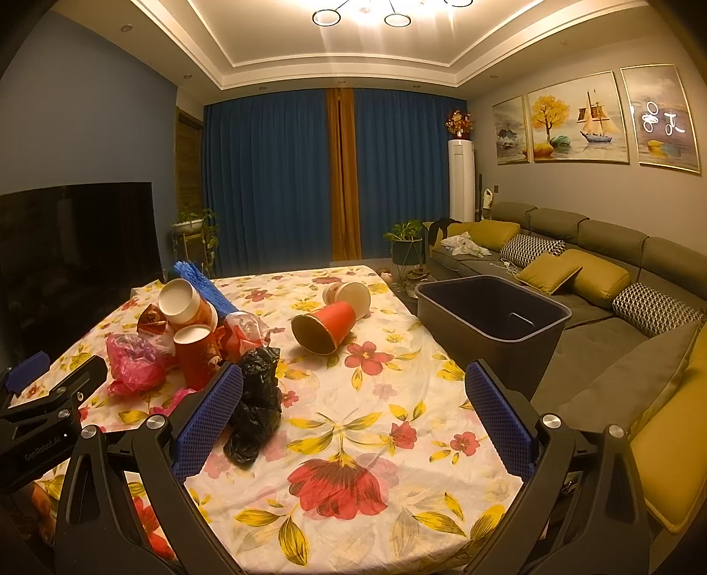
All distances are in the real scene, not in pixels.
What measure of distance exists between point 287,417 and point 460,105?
3.985 m

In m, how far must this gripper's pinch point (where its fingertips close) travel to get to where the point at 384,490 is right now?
0.135

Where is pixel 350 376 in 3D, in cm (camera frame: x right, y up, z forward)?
(-0.2, -10.7, 32.5)

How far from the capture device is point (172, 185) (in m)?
2.072

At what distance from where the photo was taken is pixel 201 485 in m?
0.164

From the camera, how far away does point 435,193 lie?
3.215m

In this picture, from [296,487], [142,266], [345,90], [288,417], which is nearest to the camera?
[296,487]

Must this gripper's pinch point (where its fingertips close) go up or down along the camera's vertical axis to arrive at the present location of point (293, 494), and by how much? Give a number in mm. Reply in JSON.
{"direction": "down", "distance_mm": 129}

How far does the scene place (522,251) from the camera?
1.888 m

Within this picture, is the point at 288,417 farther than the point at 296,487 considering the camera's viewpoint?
Yes

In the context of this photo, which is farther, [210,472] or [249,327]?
[249,327]

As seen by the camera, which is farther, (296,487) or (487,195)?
(487,195)

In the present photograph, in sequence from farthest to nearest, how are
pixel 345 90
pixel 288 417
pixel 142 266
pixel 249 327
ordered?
pixel 345 90 → pixel 142 266 → pixel 249 327 → pixel 288 417

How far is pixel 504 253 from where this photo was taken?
2104mm

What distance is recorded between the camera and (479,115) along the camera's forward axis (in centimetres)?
270.2

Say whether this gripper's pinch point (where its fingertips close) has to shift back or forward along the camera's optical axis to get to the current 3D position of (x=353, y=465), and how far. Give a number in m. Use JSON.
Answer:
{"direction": "forward", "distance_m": 0.072}

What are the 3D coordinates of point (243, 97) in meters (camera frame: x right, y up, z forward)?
(-1.345, 2.368, 2.581)

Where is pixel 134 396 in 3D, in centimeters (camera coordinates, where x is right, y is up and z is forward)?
(-29.4, -14.4, 26.1)

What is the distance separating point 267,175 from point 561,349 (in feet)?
10.555

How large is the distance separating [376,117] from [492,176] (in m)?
1.577

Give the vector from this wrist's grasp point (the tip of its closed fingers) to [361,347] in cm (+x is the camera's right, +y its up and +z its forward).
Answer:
(1.2, -4.7, 25.8)

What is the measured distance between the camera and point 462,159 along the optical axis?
2831 mm

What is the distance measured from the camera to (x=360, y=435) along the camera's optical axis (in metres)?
0.235

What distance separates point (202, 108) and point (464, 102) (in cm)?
344.1

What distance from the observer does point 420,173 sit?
3129 millimetres

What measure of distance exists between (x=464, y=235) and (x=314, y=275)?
7.199 ft

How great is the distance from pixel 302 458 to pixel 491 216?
317.9 cm
